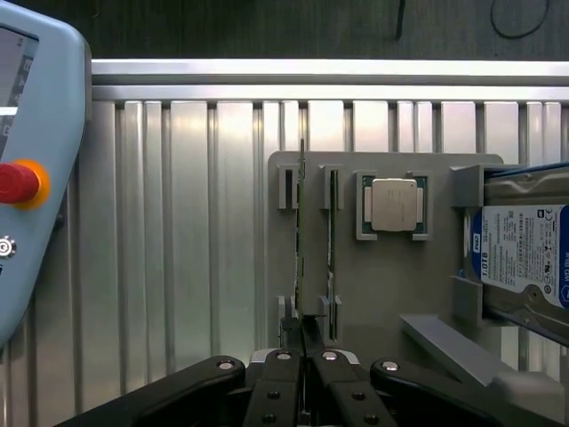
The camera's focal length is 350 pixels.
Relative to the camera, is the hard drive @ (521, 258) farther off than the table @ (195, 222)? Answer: nope
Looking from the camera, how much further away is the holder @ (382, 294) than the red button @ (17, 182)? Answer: 2.5 inches
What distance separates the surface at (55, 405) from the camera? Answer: 11.9 inches
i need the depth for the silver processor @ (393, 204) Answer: 11.4 inches
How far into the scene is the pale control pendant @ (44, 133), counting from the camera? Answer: 10.1 inches
